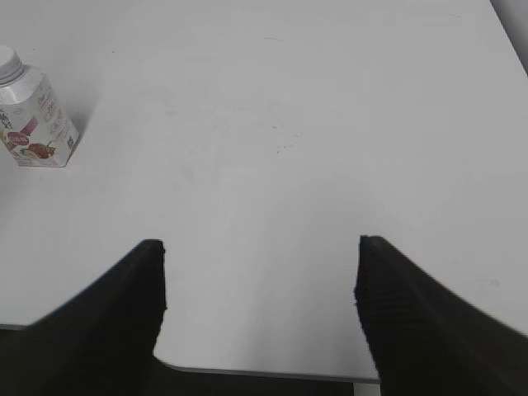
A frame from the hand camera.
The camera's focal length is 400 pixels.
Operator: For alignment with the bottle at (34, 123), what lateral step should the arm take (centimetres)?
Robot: left: 21.6 centimetres
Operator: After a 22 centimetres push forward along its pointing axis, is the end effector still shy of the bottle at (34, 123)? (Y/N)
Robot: Y
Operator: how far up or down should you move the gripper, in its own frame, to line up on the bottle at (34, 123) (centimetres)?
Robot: down: 3.8 centimetres
